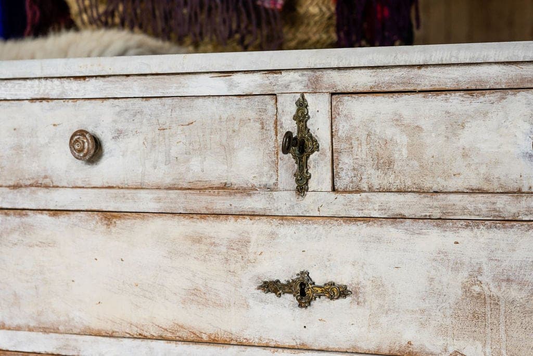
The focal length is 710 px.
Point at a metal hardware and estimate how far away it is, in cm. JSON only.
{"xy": [301, 145], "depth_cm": 80.2}
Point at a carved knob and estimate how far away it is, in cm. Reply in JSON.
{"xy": [83, 145], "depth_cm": 83.6}
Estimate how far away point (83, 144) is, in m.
0.836
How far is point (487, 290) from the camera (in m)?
0.780
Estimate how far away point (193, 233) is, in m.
0.838
